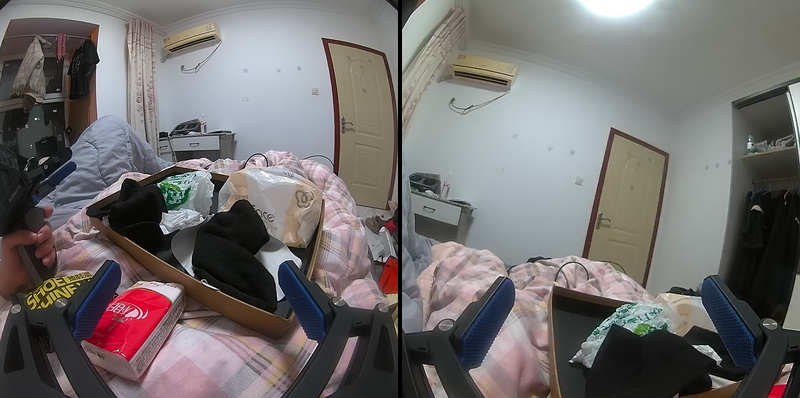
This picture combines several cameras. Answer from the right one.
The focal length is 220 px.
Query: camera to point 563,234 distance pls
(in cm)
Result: Approximately 228.6 centimetres.
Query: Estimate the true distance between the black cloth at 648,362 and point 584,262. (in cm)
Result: 54.6 centimetres
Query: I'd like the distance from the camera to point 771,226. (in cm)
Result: Its depth is about 108.3 centimetres.
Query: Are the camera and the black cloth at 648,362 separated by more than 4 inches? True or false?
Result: true
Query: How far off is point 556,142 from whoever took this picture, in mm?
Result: 2335 millimetres or so.
